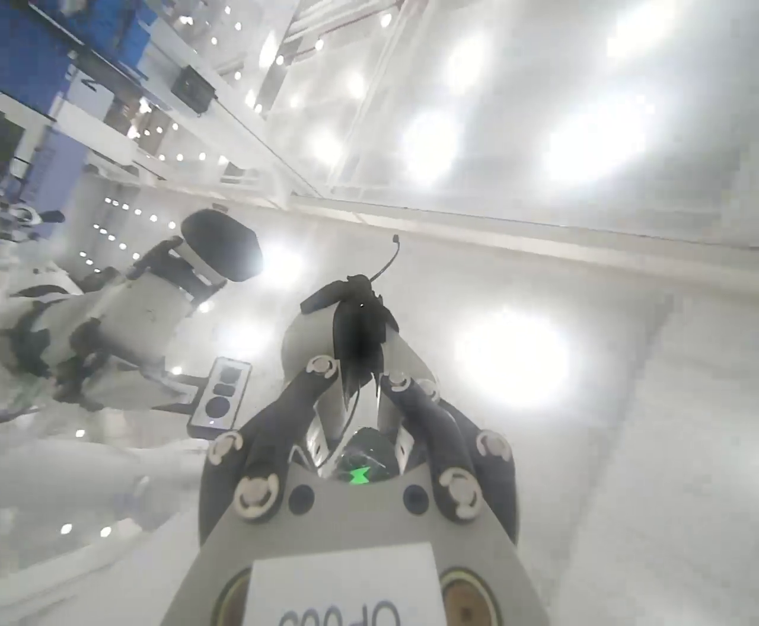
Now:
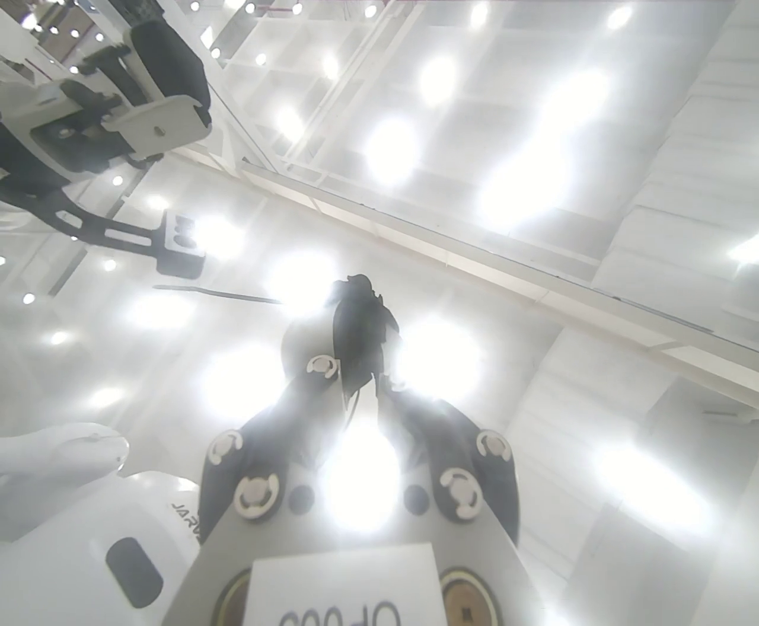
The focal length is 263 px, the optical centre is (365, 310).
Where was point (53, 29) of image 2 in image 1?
[146, 132]
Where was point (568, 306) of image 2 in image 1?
[680, 269]
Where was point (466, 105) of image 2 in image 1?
[503, 75]
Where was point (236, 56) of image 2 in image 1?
[275, 105]
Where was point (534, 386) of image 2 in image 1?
[649, 373]
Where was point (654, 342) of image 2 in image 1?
out of view
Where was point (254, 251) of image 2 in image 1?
[313, 272]
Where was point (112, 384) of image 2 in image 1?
hidden
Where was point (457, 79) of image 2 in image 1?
[488, 52]
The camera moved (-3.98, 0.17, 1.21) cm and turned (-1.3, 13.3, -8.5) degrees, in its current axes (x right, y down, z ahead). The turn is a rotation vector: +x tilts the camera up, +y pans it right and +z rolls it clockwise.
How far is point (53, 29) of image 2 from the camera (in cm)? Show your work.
Same point in image 1: (146, 132)
Lens distortion: small
Without the rotation = (146, 132) rotated by (1.3, -13.3, 8.5) degrees = (51, 30)
Disparity in x = 51 - 53 = -2 px, too small to triangulate
Depth ≈ 465.0 cm
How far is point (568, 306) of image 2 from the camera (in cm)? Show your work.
Same point in image 1: (680, 269)
Lens distortion: small
Without the rotation = (680, 269) rotated by (1.3, -13.3, 8.5) degrees = (565, 306)
Disparity in x = 565 - 568 = -3 px, too small to triangulate
Depth ≈ 454.1 cm
